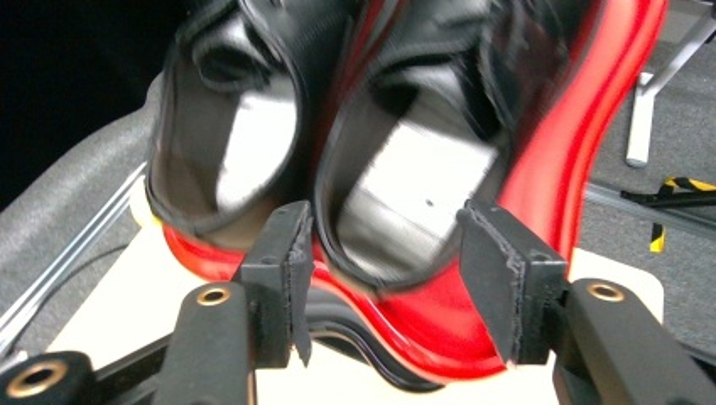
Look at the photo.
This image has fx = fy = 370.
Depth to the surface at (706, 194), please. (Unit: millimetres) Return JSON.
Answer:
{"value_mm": 1196}
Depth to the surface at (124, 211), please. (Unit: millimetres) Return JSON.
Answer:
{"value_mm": 1359}
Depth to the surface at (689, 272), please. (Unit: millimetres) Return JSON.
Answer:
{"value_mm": 1241}
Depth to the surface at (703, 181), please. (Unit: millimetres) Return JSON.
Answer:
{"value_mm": 1425}
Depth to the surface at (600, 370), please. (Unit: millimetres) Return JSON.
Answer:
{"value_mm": 54}
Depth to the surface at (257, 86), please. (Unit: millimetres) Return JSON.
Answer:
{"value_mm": 215}
